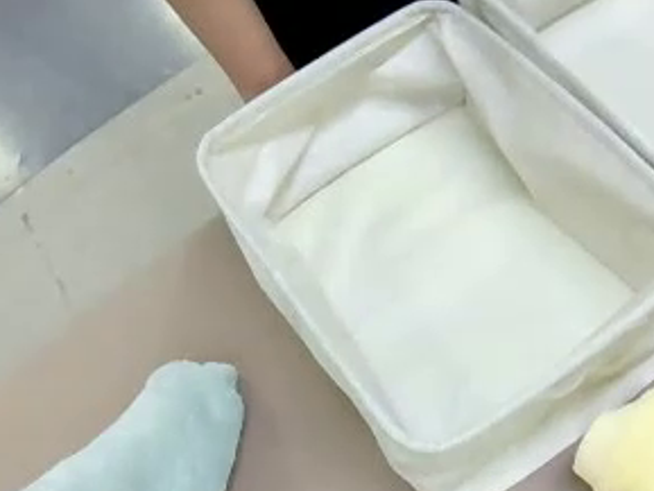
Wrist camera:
Question: Relative to the camera, is the spot at (73, 3) nearer than the spot at (474, 437)? (Y/N)
Answer: N

Question: is the spot at (238, 141) further away than 9 inches from cam
(Y/N)
Answer: Y

Question: From the camera, how far is the spot at (496, 177)? Report lengths in inches.
Answer: 24.4

Question: From the camera, how far is the spot at (62, 345)? Report lengths in inches.
Answer: 25.5

Question: What is the direct line distance between the spot at (73, 3) and the spot at (238, 141)? Report lengths in inches.
Answer: 74.3

